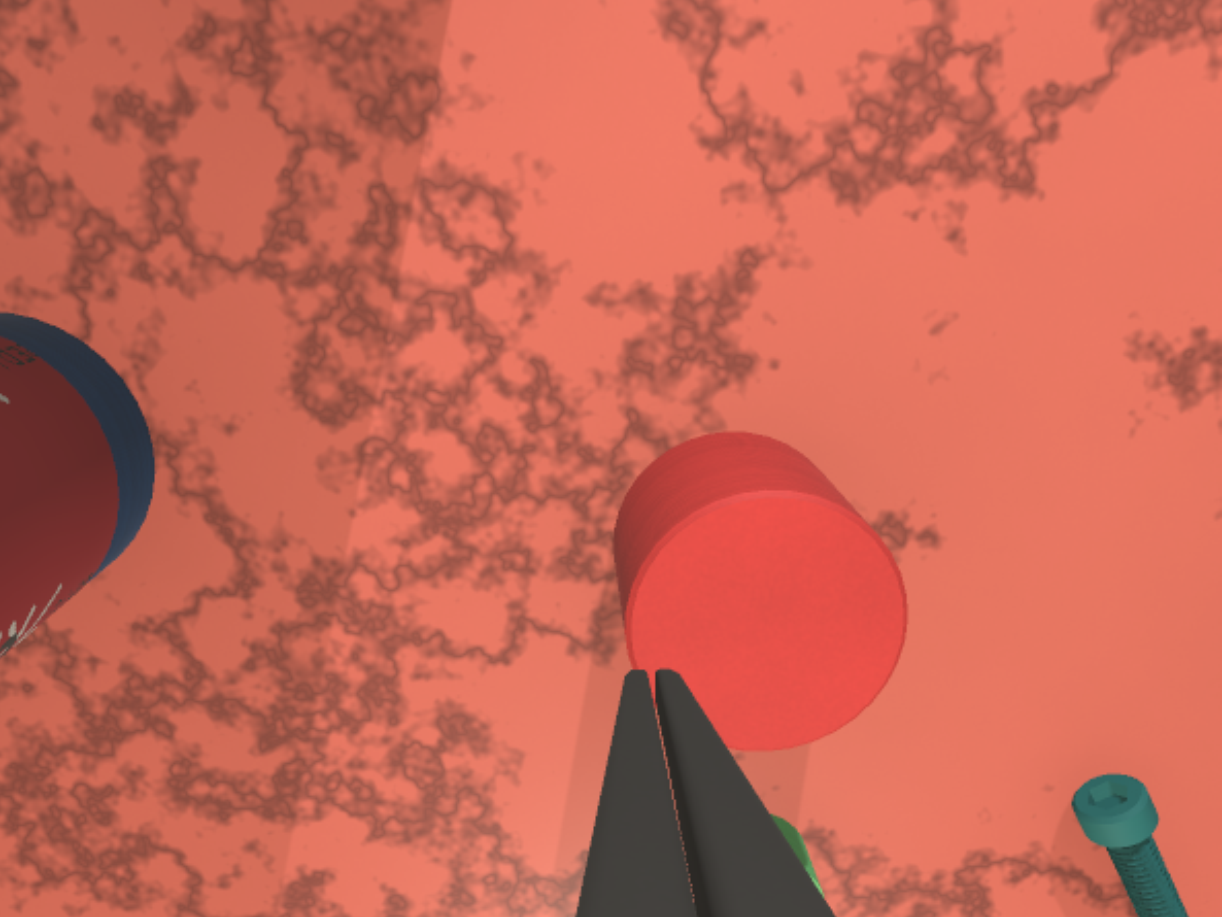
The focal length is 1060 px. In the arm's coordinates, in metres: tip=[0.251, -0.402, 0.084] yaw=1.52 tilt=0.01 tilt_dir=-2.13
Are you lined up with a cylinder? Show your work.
Cylinder: at (757, 590)
Spot straight below the gripper: (633, 586)
Error right in the image ~ 0.017 m
Error up in the image ~ 0.000 m
Image right, in the arm's axes = (cos(yaw), sin(yaw)) = (cos(1.52), sin(1.52)) = (0.051, 0.999)
Image up, in the arm's axes = (-sin(yaw), cos(yaw)) = (-0.999, 0.051)
Move = error right * image right + error up * image up = 0.017 * (0.051, 0.999) + 0.000 * (-0.999, 0.051) = (0.001, 0.017) m
Goal = tip + move = (0.251, -0.402) + (0.001, 0.017) = (0.252, -0.385) m
Length of the move = sqrt(0.001**2 + 0.017**2) = 0.017 m
Lined up (within 0.02 m)? 0.017 < 0.02, so yes
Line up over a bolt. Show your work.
Bolt: at (1138, 864)
Spot straight below the gripper: (633, 586)
Error right in the image ~ 0.088 m
Error up in the image ~ -0.062 m
Image right, in the arm's axes = (cos(yaw), sin(yaw)) = (cos(1.52), sin(1.52)) = (0.051, 0.999)
Image up, in the arm's axes = (-sin(yaw), cos(yaw)) = (-0.999, 0.051)
Move = error right * image right + error up * image up = 0.088 * (0.051, 0.999) + (-0.062) * (-0.999, 0.051) = (0.066, 0.085) m
Goal = tip + move = (0.251, -0.402) + (0.066, 0.085) = (0.317, -0.317) m
Length of the move = sqrt(0.066**2 + 0.085**2) = 0.108 m
Lined up to begin with (within 0.02 m)? 0.108 >= 0.02, so no
